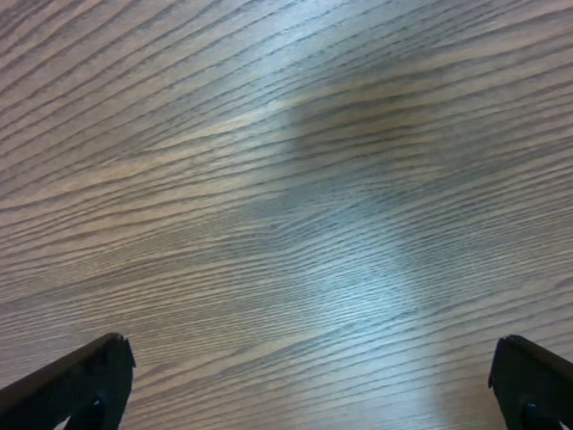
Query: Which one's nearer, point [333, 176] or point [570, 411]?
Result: point [570, 411]
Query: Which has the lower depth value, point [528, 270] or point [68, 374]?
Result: point [68, 374]
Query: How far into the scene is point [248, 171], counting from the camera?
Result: ~9.6 inches
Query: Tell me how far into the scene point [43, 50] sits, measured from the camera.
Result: ~9.2 inches
